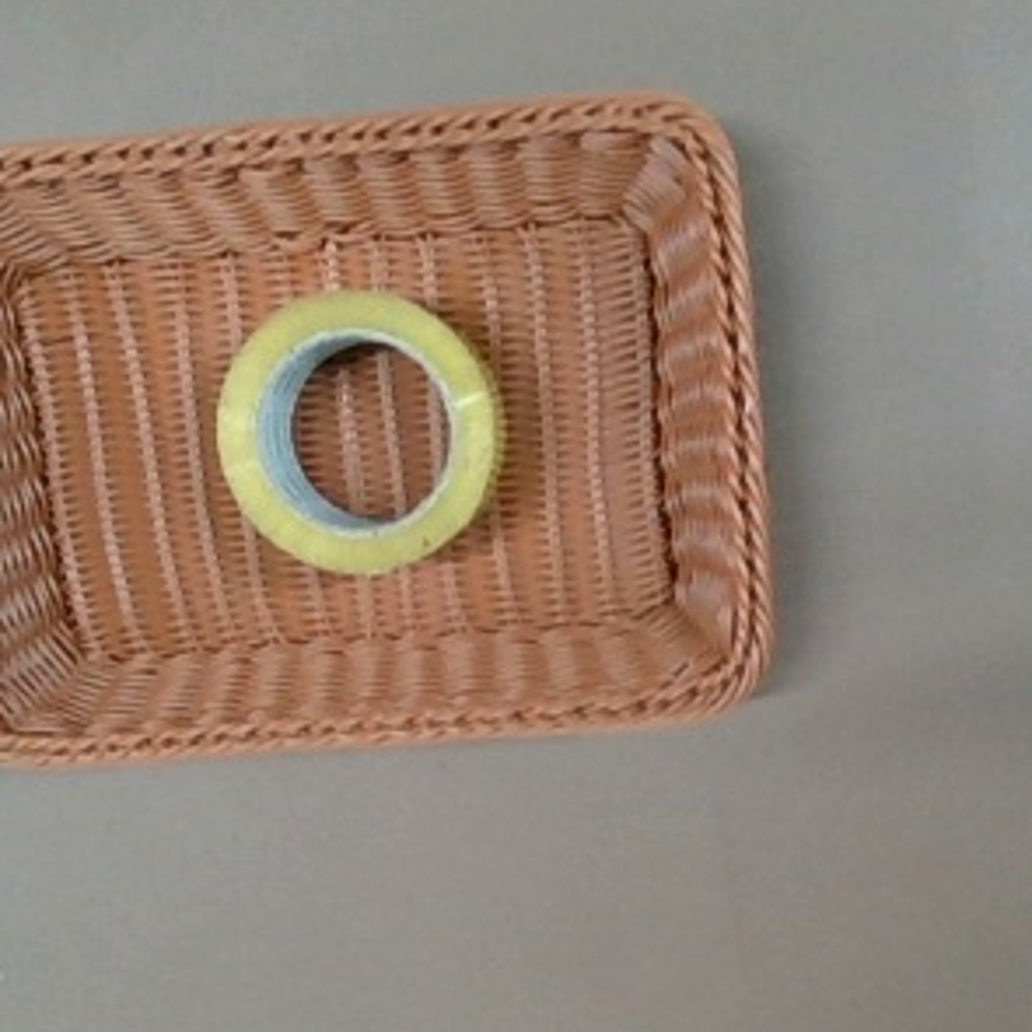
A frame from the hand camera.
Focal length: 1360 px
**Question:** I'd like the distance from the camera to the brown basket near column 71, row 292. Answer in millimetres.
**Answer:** about 586 millimetres

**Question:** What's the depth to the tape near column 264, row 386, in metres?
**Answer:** about 0.542 metres

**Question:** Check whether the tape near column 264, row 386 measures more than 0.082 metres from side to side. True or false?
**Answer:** true

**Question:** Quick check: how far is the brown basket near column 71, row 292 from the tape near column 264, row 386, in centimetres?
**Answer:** about 11.6 centimetres

